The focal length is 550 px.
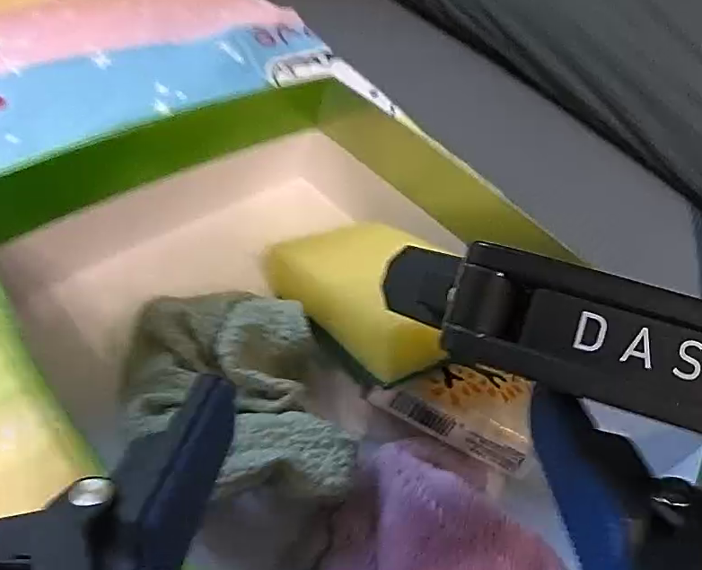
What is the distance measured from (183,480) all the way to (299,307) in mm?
126

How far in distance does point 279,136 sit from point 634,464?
0.240 meters

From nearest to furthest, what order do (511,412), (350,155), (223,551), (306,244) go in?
(223,551) → (511,412) → (306,244) → (350,155)

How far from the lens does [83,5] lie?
0.395 meters

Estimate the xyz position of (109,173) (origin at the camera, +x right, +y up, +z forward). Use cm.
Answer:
(-9.9, 4.4, 20.9)

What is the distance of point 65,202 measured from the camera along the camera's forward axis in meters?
0.199

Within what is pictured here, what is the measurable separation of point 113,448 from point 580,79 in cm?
53.4

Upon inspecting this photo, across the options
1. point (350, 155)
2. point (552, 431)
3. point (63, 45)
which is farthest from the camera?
point (63, 45)

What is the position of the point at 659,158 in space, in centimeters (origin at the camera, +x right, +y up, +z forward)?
(31.6, 12.6, 49.5)

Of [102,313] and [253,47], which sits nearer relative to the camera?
[102,313]

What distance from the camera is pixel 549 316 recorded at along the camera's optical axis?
0.091m

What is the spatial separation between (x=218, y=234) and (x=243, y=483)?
0.482 feet

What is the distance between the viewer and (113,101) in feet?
1.048

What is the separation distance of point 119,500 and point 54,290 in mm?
174

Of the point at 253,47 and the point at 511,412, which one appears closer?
the point at 511,412

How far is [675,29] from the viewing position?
1.482 feet

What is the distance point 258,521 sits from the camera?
0.183m

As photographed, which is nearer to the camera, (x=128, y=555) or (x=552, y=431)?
(x=128, y=555)

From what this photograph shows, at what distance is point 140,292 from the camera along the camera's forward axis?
0.777ft

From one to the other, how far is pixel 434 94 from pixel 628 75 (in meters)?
0.211

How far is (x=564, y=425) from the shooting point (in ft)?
0.319

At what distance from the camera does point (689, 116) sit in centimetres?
45.9

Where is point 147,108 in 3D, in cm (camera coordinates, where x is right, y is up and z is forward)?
(-13.1, 11.0, 32.3)
